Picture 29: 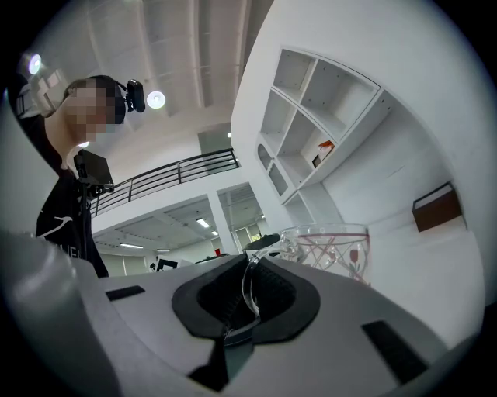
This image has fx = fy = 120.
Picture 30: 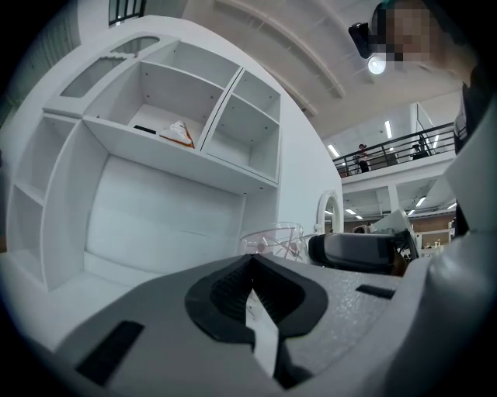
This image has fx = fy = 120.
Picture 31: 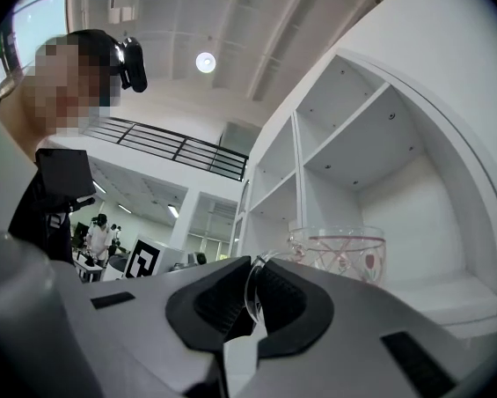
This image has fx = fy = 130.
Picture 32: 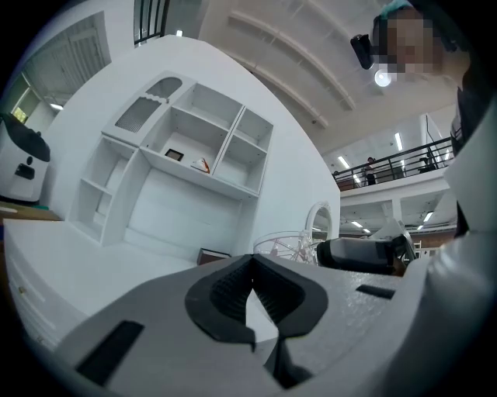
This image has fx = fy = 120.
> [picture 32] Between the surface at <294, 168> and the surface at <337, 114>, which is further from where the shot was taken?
the surface at <337, 114>
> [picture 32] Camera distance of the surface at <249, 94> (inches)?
approximately 44.5 in
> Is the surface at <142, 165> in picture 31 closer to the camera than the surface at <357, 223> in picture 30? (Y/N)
Y
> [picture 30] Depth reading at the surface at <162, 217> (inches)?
approximately 16.4 in
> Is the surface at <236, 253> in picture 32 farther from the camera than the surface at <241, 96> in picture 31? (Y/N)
N
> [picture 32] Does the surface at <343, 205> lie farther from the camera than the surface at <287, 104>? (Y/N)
N
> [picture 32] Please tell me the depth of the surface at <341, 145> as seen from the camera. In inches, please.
approximately 143.4 in
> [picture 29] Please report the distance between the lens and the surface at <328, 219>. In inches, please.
approximately 28.0 in
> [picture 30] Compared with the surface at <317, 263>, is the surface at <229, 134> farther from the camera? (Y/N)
Y
